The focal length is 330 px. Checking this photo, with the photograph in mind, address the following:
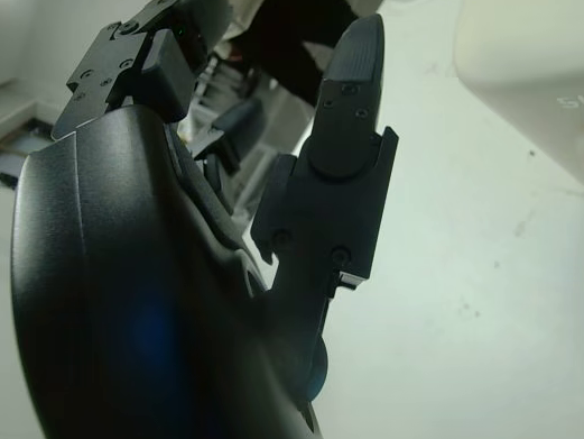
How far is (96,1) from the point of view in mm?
3025

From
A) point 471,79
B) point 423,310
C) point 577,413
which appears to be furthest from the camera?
point 423,310

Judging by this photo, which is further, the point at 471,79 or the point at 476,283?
the point at 476,283

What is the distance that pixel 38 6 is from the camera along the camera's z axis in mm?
3008

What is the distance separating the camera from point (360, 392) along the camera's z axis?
11.58 inches

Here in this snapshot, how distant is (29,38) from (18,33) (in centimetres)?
16.1

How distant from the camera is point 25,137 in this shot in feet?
11.468

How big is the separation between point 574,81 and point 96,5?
4.135m

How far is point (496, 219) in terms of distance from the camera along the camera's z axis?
0.799 feet

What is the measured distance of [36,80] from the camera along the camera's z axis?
3.456 metres

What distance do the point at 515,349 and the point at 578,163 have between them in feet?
0.395

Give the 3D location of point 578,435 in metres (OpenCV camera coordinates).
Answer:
(0.148, 0.111, 0.183)

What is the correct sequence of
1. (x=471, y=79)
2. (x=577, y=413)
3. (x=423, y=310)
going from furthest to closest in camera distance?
(x=423, y=310)
(x=577, y=413)
(x=471, y=79)

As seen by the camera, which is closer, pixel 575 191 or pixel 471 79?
pixel 471 79

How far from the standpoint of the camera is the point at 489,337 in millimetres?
229

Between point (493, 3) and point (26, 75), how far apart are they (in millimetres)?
4737

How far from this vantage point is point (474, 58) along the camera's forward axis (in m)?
0.120

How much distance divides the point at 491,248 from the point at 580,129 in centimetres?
12.9

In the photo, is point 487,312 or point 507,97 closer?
point 507,97

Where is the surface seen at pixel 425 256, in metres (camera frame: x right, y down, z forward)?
(0.107, 0.029, 0.279)

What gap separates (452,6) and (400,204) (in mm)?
208

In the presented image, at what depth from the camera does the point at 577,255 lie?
0.664ft

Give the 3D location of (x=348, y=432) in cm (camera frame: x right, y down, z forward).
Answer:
(4.6, 17.6, 29.3)
